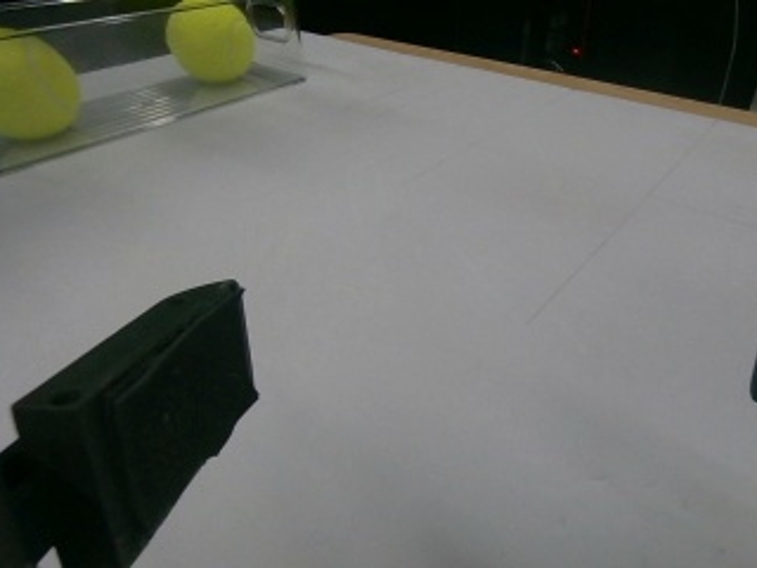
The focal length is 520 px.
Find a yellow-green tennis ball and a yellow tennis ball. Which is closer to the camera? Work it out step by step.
Yellow-green tennis ball: at (209, 34), depth ≈ 36.6 cm
Yellow tennis ball: at (17, 84), depth ≈ 29.6 cm
Comparison: 29.6 < 36.6
Closer to the camera: yellow tennis ball
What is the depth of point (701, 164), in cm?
32.4
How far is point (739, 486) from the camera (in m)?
0.15
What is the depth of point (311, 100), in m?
0.41
